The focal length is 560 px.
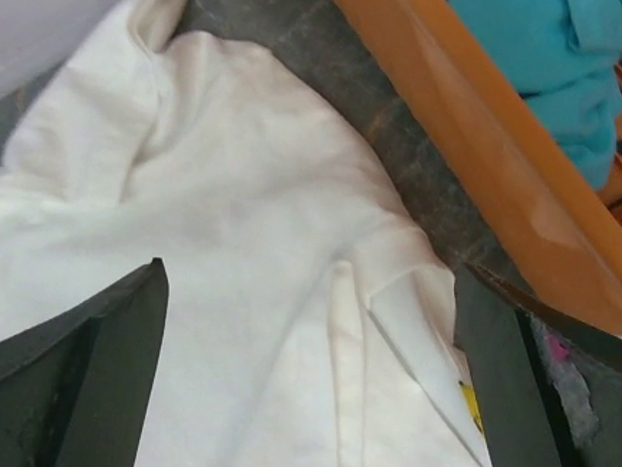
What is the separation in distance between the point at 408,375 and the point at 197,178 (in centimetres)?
16.4

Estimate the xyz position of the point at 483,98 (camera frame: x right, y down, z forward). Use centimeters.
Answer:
(4.8, -3.8, 15.5)

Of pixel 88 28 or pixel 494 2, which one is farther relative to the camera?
pixel 88 28

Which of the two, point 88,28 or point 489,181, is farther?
point 88,28

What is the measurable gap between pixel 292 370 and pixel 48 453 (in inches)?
9.09

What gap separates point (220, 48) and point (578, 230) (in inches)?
10.05

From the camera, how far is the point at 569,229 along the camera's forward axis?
15.7 cm

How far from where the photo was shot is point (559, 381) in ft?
0.285

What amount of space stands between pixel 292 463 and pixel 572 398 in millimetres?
244

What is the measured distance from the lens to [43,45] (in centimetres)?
35.5

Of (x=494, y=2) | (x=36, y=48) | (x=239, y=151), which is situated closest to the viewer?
(x=494, y=2)

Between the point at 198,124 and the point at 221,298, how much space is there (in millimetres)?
105

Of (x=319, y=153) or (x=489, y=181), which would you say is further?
(x=319, y=153)

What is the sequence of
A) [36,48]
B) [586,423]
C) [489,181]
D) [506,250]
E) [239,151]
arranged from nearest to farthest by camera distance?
1. [586,423]
2. [489,181]
3. [506,250]
4. [239,151]
5. [36,48]

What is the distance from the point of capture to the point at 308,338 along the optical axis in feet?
1.024

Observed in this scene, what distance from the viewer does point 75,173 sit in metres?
0.327

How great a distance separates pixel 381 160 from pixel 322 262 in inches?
2.71

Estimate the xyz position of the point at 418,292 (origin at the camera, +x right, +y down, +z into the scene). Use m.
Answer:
(0.055, 0.030, 0.290)

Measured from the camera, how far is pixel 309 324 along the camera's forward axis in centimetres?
31.3

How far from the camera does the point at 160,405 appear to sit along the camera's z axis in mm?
314

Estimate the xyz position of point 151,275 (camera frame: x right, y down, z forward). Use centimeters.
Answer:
(-3.8, 1.0, 13.6)

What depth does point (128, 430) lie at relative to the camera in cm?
11.9

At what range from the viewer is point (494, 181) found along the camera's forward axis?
8.69 inches
